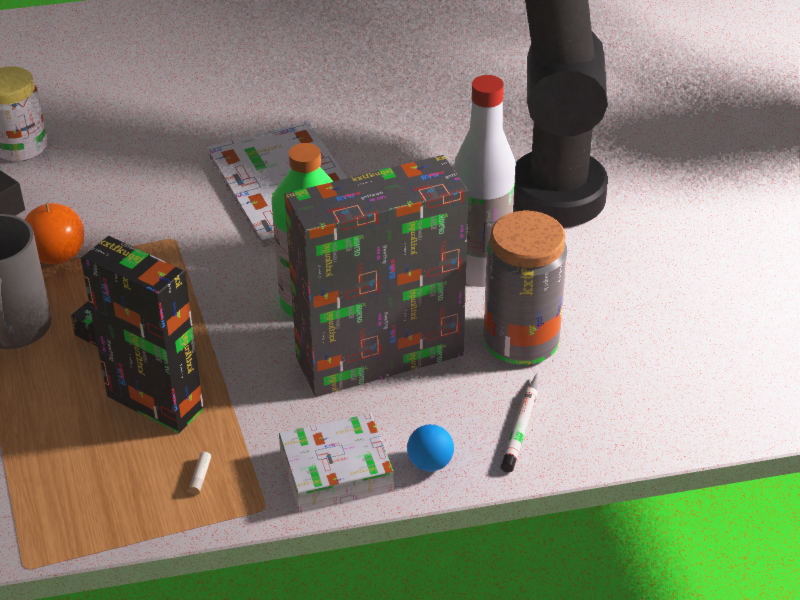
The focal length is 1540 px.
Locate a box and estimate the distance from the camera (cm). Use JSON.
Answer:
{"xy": [143, 332], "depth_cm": 137.3}

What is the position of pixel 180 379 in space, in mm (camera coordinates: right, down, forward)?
(-200, 73, 1408)

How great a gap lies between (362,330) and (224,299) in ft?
0.667

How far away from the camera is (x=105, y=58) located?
191.3 centimetres

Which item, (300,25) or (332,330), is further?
(300,25)

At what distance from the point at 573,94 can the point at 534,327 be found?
253 mm

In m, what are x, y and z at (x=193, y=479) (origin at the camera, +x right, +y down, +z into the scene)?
(-0.186, 0.161, 1.388)

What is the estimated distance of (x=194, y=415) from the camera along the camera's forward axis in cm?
145.4

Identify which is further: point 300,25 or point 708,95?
point 300,25

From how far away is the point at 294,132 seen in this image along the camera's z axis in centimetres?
177.8

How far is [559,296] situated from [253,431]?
31.5 cm

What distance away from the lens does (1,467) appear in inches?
55.67

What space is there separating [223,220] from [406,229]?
1.168 ft

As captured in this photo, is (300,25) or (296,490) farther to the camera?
(300,25)

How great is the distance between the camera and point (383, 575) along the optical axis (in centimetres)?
219.7

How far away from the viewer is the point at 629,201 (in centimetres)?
169.6

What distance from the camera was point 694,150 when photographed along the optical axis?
5.787ft

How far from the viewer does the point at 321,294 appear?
1.393 meters
